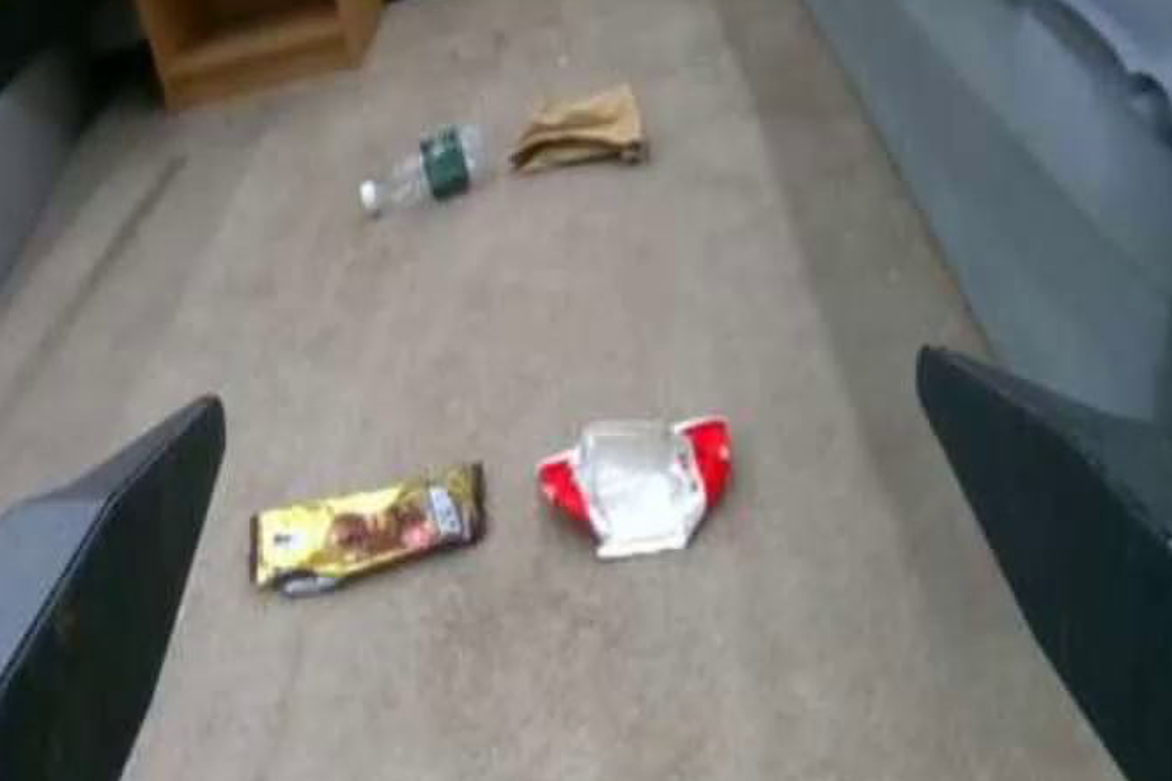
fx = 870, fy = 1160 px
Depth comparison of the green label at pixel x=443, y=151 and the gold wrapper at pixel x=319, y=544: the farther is the green label.
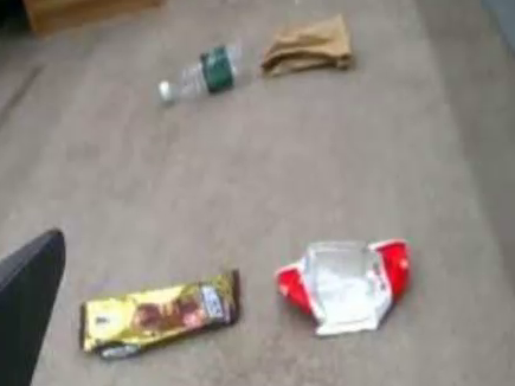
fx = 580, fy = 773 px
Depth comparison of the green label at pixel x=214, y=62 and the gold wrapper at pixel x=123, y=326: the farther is the green label.
